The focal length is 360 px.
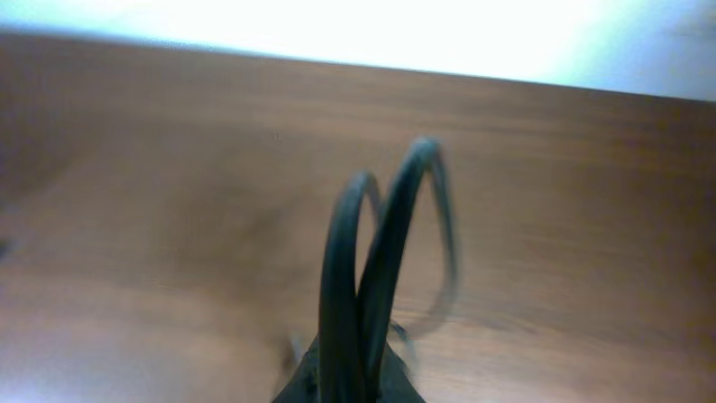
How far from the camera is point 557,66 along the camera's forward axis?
0.607 metres

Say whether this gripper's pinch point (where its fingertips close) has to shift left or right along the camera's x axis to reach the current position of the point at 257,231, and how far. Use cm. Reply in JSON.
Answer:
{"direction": "left", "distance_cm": 14.5}

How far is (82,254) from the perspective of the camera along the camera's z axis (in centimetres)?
52.6

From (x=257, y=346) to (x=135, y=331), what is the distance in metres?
0.169

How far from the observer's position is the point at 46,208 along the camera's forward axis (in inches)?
21.58

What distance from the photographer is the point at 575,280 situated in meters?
0.531

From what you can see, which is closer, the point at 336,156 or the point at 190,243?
the point at 190,243

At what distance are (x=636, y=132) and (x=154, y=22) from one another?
0.837 m

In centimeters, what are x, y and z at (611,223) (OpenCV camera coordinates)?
(40.1, 3.5, 56.2)

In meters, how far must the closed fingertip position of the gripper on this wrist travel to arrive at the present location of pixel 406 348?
0.438

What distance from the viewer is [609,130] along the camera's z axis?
2.026 ft

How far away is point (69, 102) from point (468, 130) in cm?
67.8

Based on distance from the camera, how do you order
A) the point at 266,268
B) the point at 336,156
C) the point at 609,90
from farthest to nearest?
the point at 609,90, the point at 336,156, the point at 266,268

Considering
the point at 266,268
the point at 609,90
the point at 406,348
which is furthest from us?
the point at 609,90

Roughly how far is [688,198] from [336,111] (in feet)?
1.933

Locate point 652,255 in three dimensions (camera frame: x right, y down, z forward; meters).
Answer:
(0.453, 0.084, 0.546)

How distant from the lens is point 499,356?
49.3 centimetres

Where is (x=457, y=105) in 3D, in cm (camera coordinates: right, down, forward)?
(17.7, -16.4, 62.7)

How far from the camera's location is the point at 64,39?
655 millimetres

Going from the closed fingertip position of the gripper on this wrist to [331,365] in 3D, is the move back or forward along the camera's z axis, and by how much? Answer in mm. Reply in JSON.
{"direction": "back", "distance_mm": 27}

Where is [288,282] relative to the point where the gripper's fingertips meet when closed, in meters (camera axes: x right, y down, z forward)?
(-0.095, 0.083, 0.425)

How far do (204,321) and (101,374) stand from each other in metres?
0.143

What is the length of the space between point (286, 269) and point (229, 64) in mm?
383

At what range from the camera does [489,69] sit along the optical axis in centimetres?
63.1

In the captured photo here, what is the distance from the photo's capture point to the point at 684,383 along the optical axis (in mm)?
488

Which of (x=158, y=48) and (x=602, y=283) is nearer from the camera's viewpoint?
(x=602, y=283)

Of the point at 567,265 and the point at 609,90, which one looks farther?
the point at 609,90
